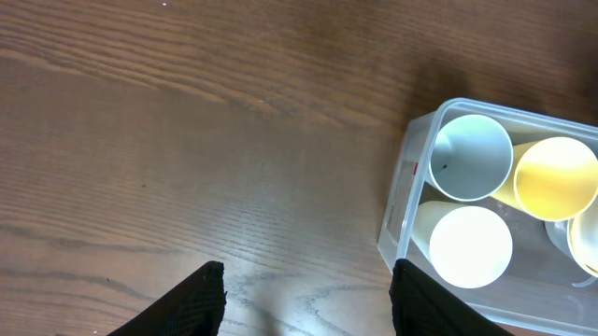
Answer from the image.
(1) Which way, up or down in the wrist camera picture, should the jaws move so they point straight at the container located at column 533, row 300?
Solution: down
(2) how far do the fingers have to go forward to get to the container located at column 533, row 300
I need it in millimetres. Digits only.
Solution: 196
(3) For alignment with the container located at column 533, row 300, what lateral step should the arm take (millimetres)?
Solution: 292 to the right
